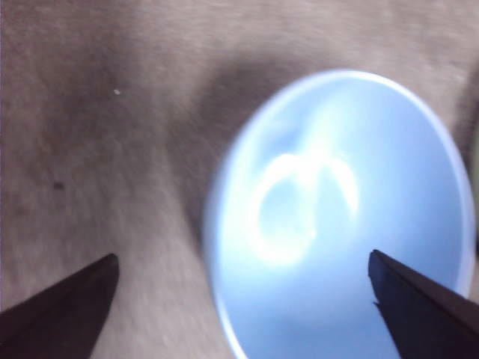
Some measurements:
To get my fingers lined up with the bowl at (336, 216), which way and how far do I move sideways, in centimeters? Right 5.1 cm.
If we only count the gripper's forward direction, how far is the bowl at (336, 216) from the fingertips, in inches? 2.7 in.
